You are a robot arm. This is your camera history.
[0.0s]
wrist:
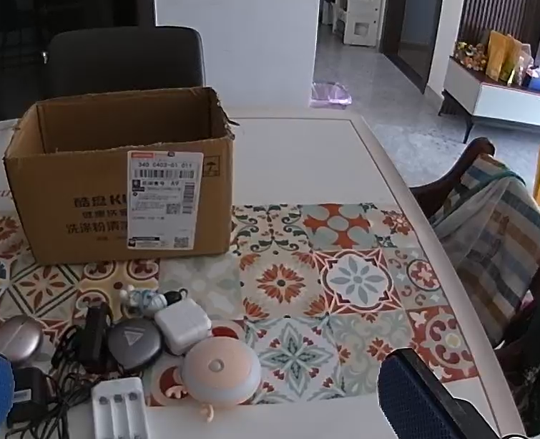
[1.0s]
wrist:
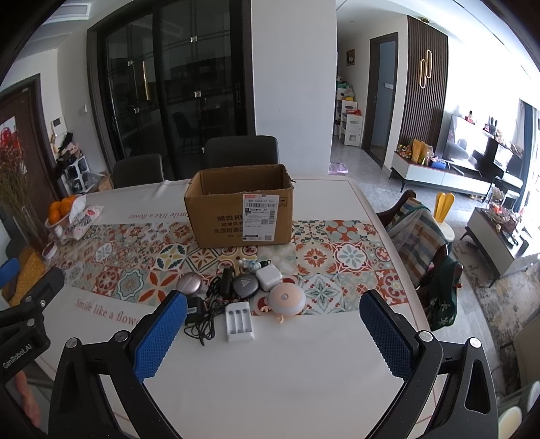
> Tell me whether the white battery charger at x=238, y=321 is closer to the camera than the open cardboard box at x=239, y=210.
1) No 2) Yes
2
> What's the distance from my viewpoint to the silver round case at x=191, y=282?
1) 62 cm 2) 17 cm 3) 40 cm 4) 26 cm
3
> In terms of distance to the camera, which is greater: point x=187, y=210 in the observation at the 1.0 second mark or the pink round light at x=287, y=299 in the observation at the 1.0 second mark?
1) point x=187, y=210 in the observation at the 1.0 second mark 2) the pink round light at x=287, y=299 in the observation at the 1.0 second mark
1
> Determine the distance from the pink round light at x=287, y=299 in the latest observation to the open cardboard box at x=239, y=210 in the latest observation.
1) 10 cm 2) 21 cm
2
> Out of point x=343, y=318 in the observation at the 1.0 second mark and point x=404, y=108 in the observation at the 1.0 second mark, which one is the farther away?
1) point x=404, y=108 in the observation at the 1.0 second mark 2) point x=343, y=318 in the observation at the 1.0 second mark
1
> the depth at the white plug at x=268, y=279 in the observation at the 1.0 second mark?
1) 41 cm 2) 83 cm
1
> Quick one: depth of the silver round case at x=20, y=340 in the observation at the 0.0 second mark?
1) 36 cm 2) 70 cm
1
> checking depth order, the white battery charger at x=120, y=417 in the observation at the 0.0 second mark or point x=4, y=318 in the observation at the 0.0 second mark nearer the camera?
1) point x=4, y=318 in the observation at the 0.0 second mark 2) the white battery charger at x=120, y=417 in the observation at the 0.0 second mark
2
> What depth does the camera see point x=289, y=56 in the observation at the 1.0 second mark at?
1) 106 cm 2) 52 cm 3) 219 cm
1
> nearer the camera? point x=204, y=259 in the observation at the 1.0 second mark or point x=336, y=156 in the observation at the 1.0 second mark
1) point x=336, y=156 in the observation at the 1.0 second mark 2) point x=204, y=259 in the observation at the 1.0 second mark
2
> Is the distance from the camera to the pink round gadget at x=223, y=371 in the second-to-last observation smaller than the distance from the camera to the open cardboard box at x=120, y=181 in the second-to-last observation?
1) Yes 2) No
1
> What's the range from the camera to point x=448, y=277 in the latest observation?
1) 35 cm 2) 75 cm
1
